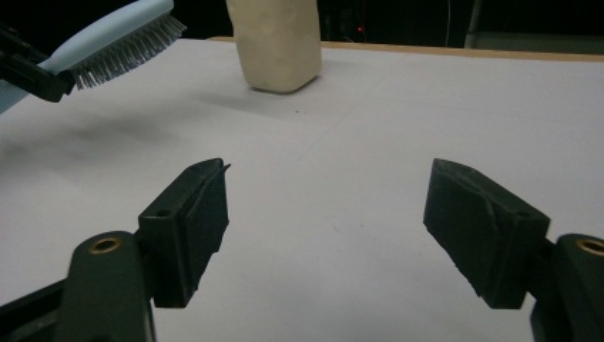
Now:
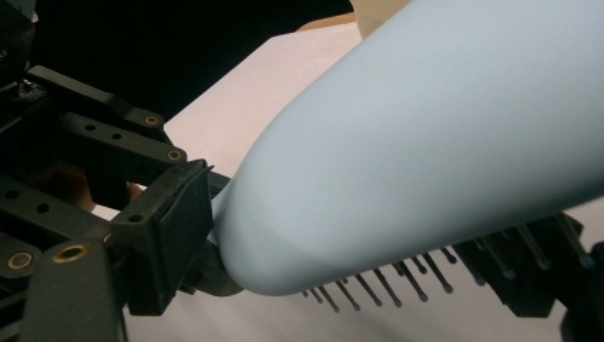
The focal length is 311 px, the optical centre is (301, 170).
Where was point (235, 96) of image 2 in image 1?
[131, 75]
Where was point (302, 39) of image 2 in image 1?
[205, 46]
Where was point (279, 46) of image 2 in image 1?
[183, 46]
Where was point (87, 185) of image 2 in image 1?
out of view
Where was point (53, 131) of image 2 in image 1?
out of view
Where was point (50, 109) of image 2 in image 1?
out of view
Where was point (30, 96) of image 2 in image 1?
out of view
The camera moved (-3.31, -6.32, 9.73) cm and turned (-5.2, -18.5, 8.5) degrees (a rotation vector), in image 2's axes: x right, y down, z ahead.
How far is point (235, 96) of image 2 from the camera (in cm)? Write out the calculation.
Same point in image 1: (131, 75)
Lens distortion: small
Without the rotation = (131, 75) rotated by (5.2, 18.5, -8.5) degrees = (230, 73)
Parallax in y = 73 - 96 = -23 px
Pixels from centre = 73 - 170 = -97 px
Depth = (focal length × move down - pixels from centre × move ahead) / parallax = (311 × (-6.32) - (-97) × 9.73) / (-23) = (-1965.52 - (-943.81)) / (-23) = -1021.71 / (-23) = 44.4 cm
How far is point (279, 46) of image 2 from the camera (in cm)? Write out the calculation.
Same point in image 1: (183, 46)
Lens distortion: small
Without the rotation = (183, 46) rotated by (5.2, 18.5, -8.5) degrees = (268, 34)
Parallax in y = 34 - 46 = -12 px
Pixels from centre = 34 - 170 = -136 px
Depth = (focal length × move down - pixels from centre × move ahead) / parallax = (311 × (-6.32) - (-136) × 9.73) / (-12) = (-1965.52 - (-1323.28)) / (-12) = -642.24 / (-12) = 53.5 cm
